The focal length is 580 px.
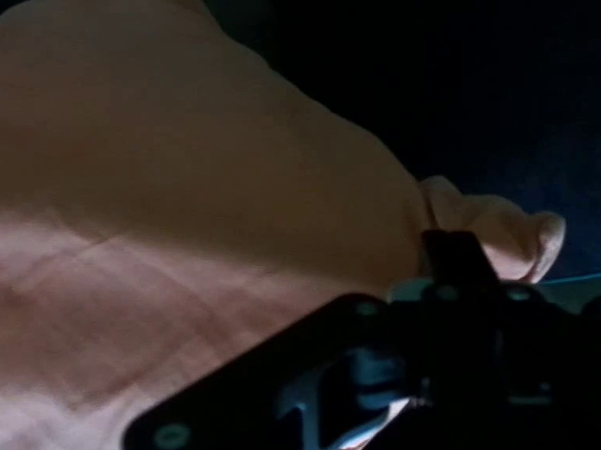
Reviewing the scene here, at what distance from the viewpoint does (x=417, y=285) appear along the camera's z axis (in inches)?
5.27

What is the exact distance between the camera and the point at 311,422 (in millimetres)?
109

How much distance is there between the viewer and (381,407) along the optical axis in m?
0.124

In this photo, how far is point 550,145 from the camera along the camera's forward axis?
391 mm

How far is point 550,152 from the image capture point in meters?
0.391

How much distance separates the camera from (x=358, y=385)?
12.2cm

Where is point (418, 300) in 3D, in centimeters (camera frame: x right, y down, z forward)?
(2.6, 1.7, 12.7)

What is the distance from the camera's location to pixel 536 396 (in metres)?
0.098

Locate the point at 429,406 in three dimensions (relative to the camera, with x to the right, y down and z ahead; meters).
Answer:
(0.020, 0.027, 0.087)

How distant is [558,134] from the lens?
388 millimetres

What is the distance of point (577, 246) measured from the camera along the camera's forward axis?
401 mm

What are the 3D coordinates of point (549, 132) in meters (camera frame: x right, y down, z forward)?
(0.173, -0.064, 0.390)

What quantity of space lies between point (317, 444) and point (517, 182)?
33.3cm
